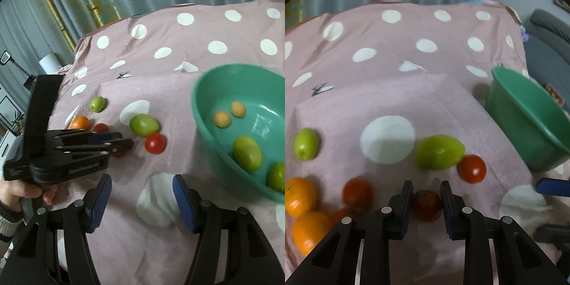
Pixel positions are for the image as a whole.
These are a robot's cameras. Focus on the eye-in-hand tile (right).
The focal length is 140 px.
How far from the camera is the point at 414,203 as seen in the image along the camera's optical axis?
103mm

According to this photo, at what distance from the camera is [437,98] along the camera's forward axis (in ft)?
0.63

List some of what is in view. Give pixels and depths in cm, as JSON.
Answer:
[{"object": "green bowl", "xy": [531, 123], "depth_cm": 11.0}, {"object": "green mango", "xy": [440, 152], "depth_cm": 12.1}, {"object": "small red tomato", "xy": [427, 205], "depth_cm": 10.0}, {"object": "pink polka-dot cloth", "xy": [384, 88], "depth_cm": 18.6}]

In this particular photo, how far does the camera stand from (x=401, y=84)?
0.19 metres

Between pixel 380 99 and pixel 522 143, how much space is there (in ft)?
0.65

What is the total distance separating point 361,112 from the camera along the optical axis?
171 millimetres

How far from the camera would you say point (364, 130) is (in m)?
0.16

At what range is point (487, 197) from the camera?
12.6 cm

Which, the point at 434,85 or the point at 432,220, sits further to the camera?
the point at 434,85

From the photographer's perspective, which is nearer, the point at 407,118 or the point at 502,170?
the point at 502,170

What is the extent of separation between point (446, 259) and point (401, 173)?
0.10 m

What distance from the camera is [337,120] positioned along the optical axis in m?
0.16

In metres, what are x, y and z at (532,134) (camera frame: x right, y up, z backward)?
(0.115, 0.011, -0.114)

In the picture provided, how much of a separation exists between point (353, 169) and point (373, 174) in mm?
25

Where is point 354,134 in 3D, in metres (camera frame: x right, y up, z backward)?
(-0.093, 0.011, -0.156)

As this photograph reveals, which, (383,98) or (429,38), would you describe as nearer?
(383,98)

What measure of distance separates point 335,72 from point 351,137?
23.3 centimetres

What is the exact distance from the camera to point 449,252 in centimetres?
9.2
